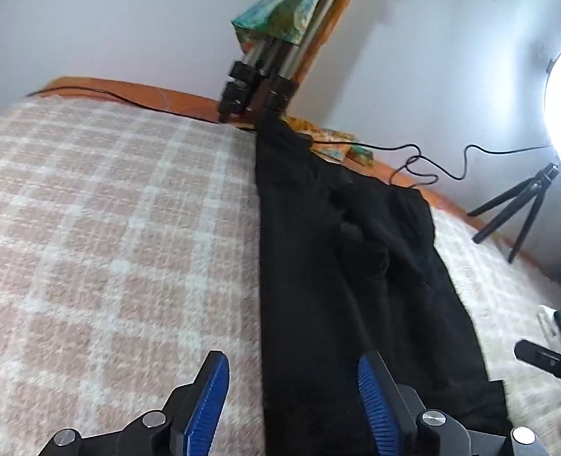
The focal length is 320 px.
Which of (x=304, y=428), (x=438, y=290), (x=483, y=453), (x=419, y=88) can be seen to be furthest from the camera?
(x=419, y=88)

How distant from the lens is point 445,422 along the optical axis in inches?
2.40

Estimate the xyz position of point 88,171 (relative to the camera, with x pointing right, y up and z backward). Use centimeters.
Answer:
(-15.3, 5.0, -21.8)

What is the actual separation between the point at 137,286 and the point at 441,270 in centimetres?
28.9

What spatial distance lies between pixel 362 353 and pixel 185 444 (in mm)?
147

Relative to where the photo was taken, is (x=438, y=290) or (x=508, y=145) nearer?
(x=438, y=290)

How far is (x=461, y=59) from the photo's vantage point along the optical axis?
0.359 meters

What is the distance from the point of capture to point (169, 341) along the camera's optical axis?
150mm

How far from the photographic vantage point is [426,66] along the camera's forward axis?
1.230 feet

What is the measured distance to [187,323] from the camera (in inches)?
6.36

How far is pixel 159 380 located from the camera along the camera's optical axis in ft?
0.433

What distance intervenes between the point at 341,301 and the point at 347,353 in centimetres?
3.9

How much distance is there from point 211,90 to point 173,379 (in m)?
0.366

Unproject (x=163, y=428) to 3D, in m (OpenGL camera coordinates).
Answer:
(-0.031, -0.049, -0.064)

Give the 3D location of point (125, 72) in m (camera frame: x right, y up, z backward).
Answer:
(-0.213, 0.223, -0.363)

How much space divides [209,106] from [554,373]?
0.466 m

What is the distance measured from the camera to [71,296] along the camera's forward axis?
0.144 meters

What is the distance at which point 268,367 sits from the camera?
6.11 inches

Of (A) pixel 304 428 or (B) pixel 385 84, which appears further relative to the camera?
(B) pixel 385 84

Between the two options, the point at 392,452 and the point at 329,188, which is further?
the point at 329,188

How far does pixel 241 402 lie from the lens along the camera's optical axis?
0.459 feet

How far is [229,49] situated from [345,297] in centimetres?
33.4

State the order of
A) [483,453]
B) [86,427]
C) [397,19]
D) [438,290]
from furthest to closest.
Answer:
[397,19]
[438,290]
[86,427]
[483,453]
